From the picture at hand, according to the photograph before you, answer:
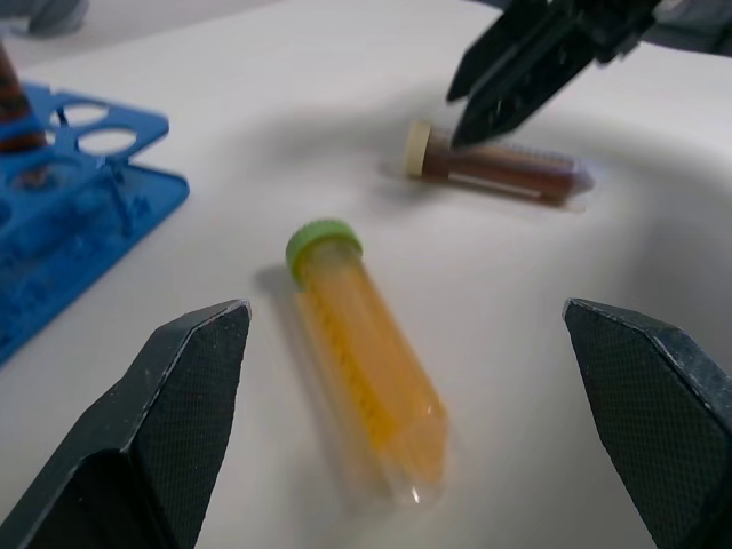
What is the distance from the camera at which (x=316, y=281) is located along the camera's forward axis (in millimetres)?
189

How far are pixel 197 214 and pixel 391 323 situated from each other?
135mm

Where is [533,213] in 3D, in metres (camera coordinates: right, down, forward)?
(0.097, -0.037, 0.264)

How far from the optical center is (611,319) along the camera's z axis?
84 mm

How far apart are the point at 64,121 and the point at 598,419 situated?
10.64 inches

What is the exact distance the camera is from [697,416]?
0.203 feet

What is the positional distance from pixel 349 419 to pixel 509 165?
18.2 cm

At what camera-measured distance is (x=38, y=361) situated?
174 mm

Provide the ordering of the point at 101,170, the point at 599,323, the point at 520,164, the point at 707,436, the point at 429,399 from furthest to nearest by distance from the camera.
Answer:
1. the point at 520,164
2. the point at 101,170
3. the point at 429,399
4. the point at 599,323
5. the point at 707,436

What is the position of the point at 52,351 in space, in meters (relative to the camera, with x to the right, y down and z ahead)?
(-0.125, 0.030, 0.178)

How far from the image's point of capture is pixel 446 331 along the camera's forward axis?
0.194 metres

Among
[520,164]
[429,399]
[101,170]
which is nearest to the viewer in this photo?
[429,399]

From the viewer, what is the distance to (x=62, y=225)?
207 millimetres

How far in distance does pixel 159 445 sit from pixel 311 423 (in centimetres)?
10.3

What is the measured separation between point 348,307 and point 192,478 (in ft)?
0.373

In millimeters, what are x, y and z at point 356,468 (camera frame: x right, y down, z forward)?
(-4, 63, 149)

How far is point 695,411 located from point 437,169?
228 mm

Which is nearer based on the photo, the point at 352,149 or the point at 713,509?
the point at 713,509

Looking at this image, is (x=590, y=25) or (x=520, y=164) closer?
(x=590, y=25)

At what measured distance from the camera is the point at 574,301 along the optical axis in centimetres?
9.9

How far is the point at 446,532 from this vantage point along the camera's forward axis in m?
0.136

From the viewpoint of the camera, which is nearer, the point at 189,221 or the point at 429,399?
the point at 429,399

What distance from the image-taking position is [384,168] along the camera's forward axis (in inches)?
11.32
